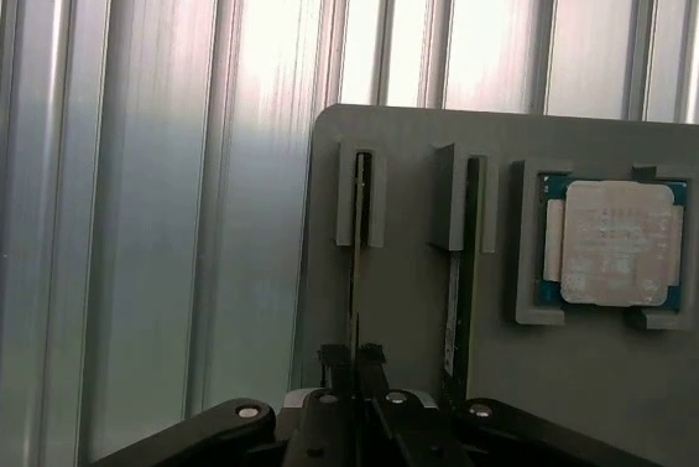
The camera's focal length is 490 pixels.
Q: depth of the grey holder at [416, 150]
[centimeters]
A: Around 17.5 centimeters.
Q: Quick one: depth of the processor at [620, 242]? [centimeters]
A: Maybe 16.4 centimeters.
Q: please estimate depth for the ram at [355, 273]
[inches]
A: That's 6.1 inches.
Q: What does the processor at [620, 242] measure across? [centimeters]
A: Close to 4.9 centimeters.
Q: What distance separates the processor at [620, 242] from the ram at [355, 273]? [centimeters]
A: About 9.1 centimeters.
